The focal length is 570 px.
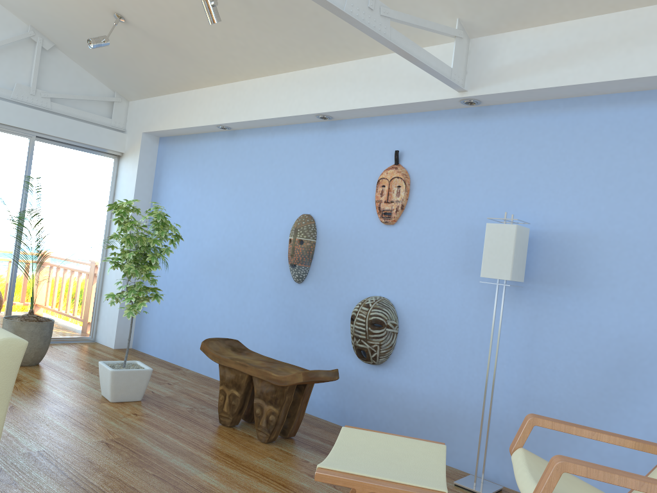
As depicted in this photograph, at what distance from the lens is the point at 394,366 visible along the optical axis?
3.75m

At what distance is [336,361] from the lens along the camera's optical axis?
4074 mm

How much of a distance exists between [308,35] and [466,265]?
189 centimetres

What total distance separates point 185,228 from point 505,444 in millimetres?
3504

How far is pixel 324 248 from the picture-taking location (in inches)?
168

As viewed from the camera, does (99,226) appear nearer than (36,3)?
No

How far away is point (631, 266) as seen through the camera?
9.45 feet

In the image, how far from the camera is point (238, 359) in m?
3.67

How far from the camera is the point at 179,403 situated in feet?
13.3

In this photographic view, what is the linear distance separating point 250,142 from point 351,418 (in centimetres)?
247

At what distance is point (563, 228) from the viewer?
3121mm

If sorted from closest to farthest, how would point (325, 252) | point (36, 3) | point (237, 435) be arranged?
1. point (237, 435)
2. point (325, 252)
3. point (36, 3)

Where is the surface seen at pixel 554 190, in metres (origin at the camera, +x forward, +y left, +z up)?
(3.17, -1.26, 0.31)

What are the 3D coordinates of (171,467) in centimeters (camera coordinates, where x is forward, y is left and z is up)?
(289, 80, -112)

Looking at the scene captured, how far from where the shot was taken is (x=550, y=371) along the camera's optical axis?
10.1 ft

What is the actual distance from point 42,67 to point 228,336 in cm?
313

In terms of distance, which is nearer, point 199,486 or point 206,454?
point 199,486

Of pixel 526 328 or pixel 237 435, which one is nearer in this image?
pixel 526 328

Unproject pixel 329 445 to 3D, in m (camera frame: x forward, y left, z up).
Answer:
(3.54, -0.01, -1.24)

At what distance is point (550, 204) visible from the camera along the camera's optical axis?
10.4 ft

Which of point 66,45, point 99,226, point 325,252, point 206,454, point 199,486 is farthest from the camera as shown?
point 99,226

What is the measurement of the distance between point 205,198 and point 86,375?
183cm

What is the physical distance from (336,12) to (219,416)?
2.55m
